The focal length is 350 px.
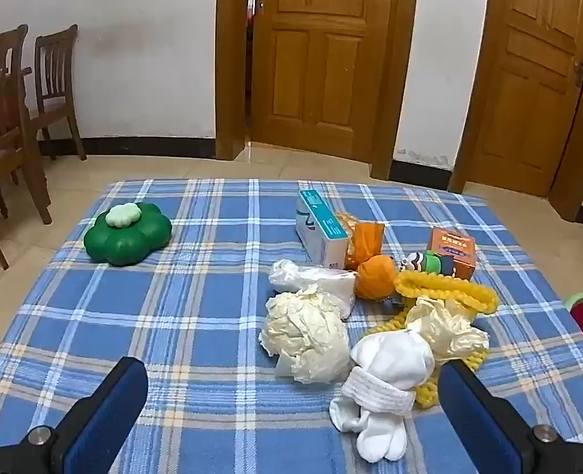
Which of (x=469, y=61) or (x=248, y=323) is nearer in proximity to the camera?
(x=248, y=323)

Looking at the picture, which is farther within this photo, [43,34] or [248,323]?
[43,34]

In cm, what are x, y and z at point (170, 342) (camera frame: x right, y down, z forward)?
(-9.4, 8.0, 24.6)

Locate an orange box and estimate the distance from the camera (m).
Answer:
(454,251), 0.287 m

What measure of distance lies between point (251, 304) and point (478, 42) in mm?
1781

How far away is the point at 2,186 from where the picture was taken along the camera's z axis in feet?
5.71

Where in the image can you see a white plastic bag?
(315, 279)

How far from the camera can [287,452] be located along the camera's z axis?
180 mm

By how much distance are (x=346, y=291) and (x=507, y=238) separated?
0.917ft

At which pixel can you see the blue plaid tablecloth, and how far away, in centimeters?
[198,429], 18.9 centimeters

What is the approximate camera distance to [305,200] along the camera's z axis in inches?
13.24

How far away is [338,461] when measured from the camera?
0.575 ft

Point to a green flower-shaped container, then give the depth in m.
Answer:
(128, 232), 0.318 m

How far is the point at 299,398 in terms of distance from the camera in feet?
0.70

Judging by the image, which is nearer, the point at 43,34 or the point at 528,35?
the point at 528,35

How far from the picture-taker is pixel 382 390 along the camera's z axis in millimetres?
181

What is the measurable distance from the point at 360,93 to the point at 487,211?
1.60 meters

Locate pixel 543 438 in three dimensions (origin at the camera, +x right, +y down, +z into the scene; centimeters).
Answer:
(5.9, 4.6, 5.4)

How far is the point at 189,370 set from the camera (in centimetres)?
22.6

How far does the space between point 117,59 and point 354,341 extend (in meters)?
2.14

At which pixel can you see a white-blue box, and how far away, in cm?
[320,235], 30.0 cm

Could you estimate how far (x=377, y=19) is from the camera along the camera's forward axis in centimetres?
156.7
